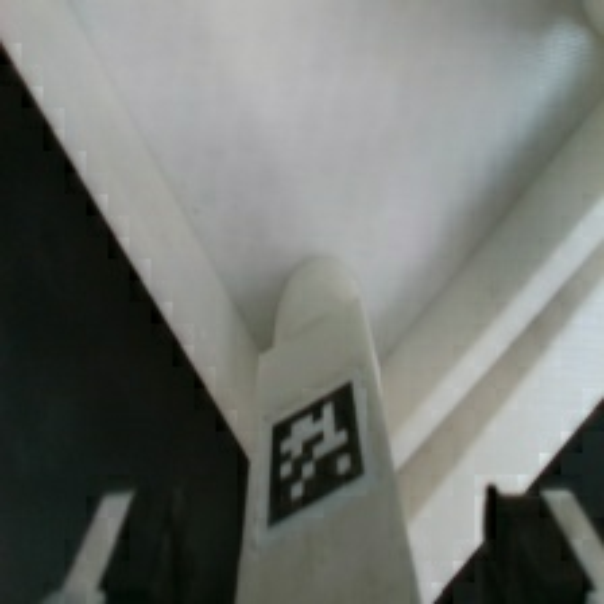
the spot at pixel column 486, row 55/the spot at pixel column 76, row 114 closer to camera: spot at pixel column 76, row 114
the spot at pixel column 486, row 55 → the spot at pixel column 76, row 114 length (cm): 11.5
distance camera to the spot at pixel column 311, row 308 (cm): 12.5
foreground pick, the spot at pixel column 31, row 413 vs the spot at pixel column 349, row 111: spot at pixel column 349, row 111
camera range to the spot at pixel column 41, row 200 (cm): 13.8
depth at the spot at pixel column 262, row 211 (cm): 13.9
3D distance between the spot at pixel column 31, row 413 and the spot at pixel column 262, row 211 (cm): 9.6
